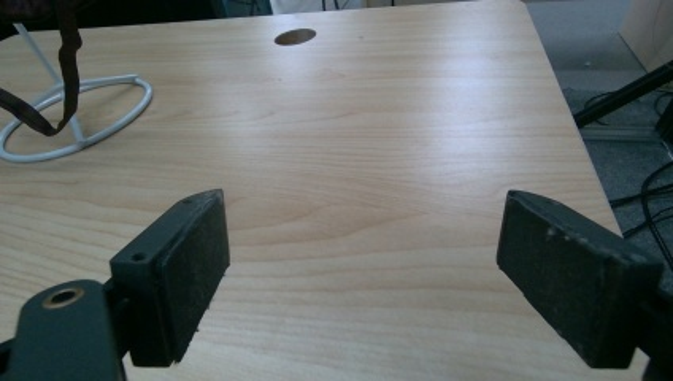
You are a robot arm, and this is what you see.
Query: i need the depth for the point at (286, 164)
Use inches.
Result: 9.1
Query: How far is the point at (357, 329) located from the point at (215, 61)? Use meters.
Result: 0.337
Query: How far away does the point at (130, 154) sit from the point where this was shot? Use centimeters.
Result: 26.6
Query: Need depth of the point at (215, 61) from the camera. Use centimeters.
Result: 37.6
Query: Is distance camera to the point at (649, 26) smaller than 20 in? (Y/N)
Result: N
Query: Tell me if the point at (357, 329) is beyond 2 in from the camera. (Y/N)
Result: Y
